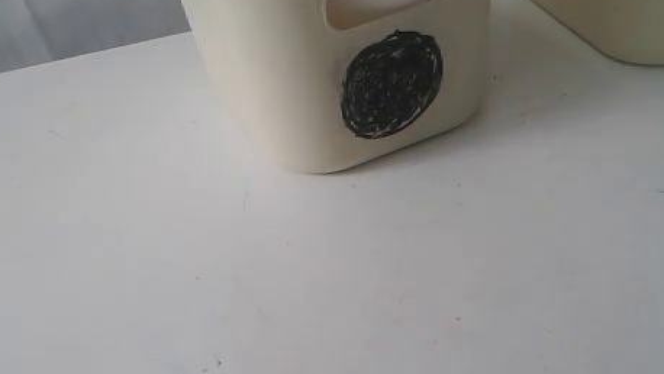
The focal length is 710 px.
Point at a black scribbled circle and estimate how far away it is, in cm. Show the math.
Position in the image: (392, 81)
Opposite edges: (343, 110), (440, 58)
Span in pixels = sqrt((440 - 343)**2 + (110 - 58)**2) = 110 px
Real span ~ 6.8 cm
Distance from the camera = focal length * real span / span in pixels = 710 * 6.8 / 110 = 43.9 cm
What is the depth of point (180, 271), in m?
0.416
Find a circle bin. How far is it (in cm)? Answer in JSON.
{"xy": [334, 81], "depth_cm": 41.5}
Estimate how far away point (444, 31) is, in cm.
42.3
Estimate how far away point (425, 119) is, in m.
0.462
